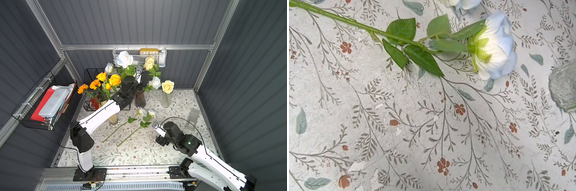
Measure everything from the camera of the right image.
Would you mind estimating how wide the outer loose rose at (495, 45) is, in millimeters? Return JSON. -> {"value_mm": 51}
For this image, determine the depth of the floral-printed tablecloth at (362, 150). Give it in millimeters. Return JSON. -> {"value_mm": 257}
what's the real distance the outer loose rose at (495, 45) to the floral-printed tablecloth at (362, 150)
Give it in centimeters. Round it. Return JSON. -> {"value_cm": 20}
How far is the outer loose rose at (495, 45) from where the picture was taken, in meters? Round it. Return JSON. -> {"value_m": 0.30}
